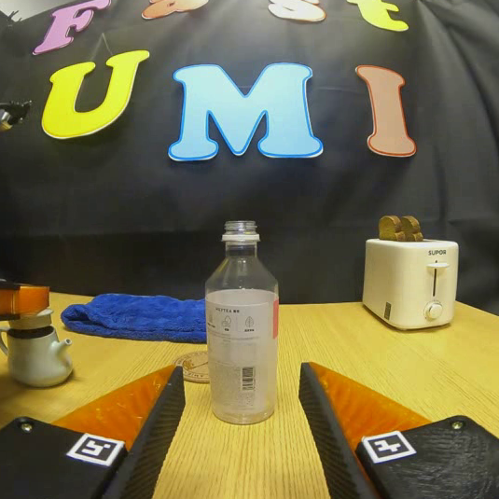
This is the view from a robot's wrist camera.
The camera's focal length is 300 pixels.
Would cropping away the left half of this picture keep the white toaster in view?
Answer:
Yes
If the arm drove the camera straight at either of the white toaster or the bottle @ 240,286 at the same speed, which would leave less time to stop before impact?
Answer:
The bottle
From the camera's angle, does the bottle @ 240,286 head right if it's pushed away from the white toaster?
Answer:
No
